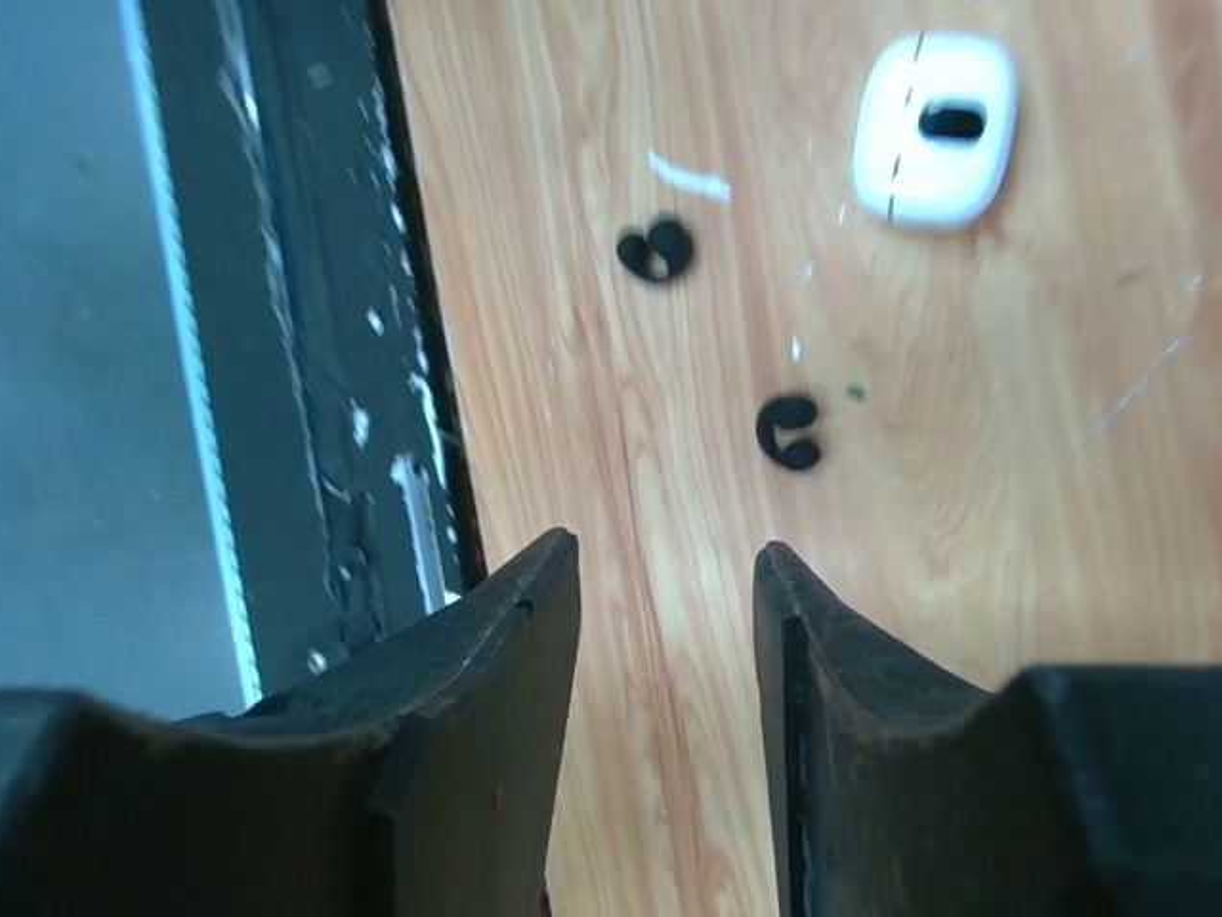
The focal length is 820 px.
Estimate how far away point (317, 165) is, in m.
0.340
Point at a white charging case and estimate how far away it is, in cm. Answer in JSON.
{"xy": [938, 119], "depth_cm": 23.6}
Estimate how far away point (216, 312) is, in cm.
36.0
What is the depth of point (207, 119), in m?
0.355
